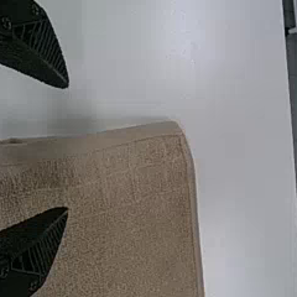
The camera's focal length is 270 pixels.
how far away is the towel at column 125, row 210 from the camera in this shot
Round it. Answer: ~0.24 m
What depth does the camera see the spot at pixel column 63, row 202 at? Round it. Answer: ~0.22 m
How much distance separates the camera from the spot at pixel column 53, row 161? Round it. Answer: ~0.21 m
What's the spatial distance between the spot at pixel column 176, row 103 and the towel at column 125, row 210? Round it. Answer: ~0.12 m
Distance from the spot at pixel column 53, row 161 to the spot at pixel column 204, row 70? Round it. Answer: ~0.18 m
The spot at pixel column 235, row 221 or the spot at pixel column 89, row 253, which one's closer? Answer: the spot at pixel column 89, row 253
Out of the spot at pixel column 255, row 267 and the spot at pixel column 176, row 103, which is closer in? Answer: the spot at pixel column 176, row 103
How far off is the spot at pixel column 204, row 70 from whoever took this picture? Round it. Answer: ~0.28 m
